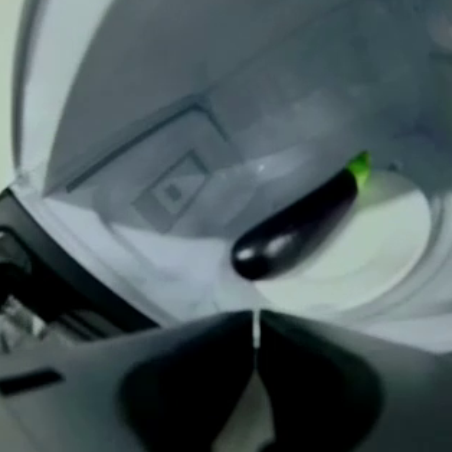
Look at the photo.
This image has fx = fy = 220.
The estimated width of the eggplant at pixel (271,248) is 0.037 m.
